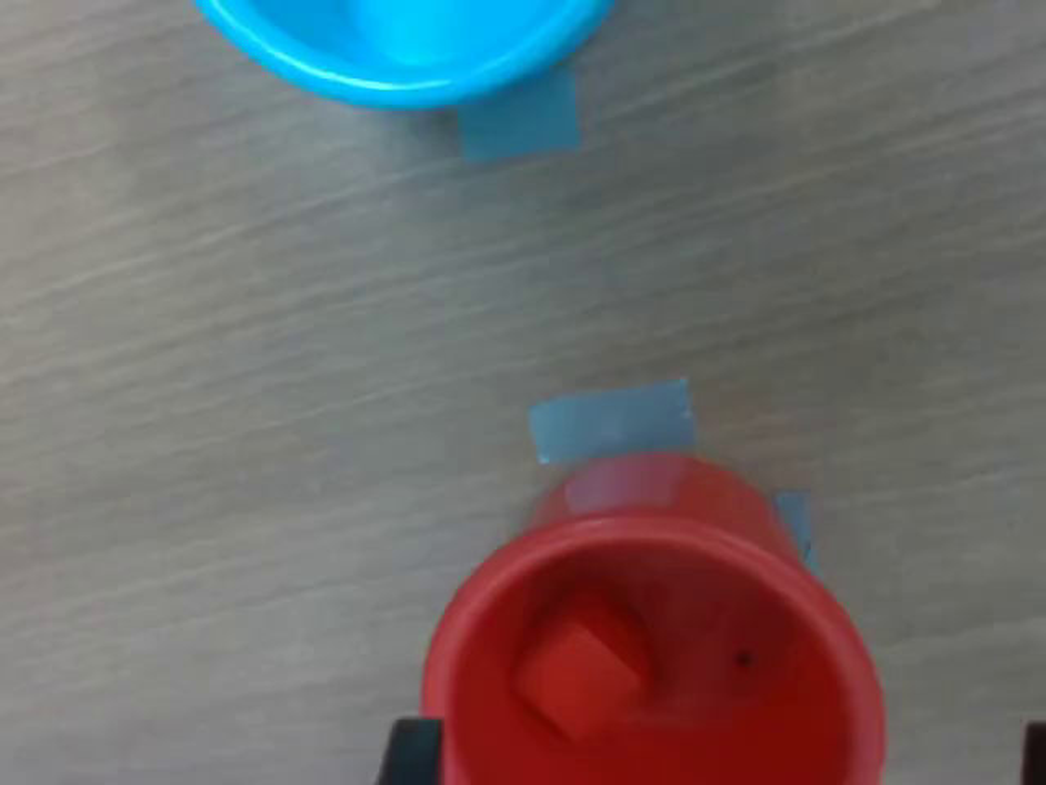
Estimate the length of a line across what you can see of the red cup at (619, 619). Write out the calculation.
True size ~ 8.1 cm
Endpoints: (443, 619), (849, 619)
Size in pixels = 849 - 443 = 406 px
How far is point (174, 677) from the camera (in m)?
0.312
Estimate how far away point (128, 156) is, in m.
0.275
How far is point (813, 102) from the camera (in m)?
0.243
